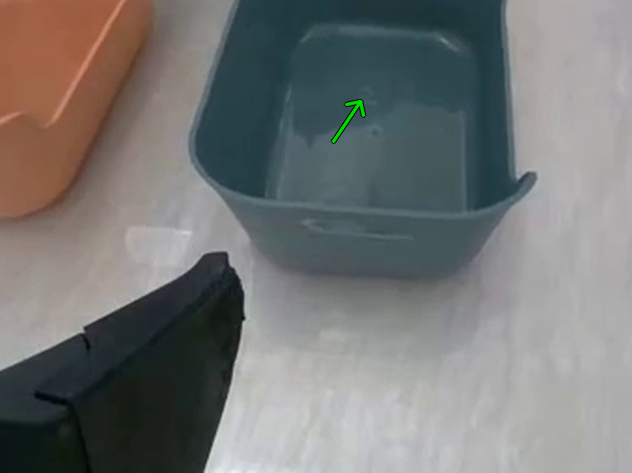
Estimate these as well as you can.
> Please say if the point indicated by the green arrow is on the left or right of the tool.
left
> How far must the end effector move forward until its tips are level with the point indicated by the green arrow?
26.2 centimeters
